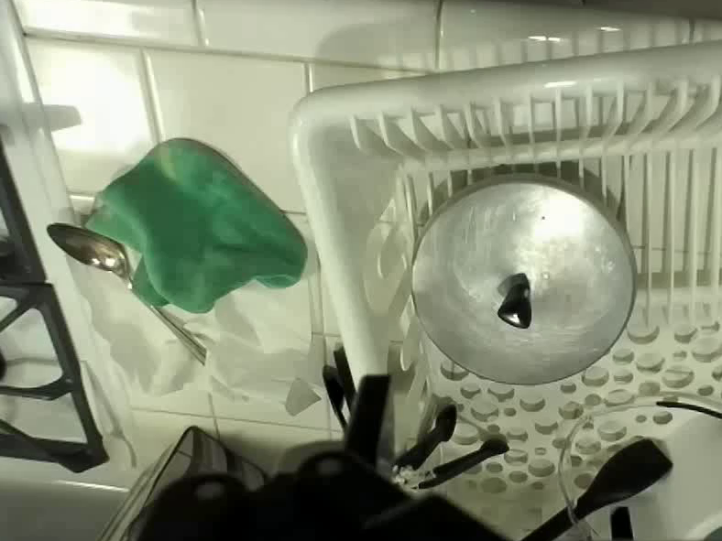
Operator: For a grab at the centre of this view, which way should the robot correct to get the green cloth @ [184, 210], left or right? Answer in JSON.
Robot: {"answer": "left"}
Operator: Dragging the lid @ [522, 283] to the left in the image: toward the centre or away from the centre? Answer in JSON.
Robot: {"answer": "toward the centre"}
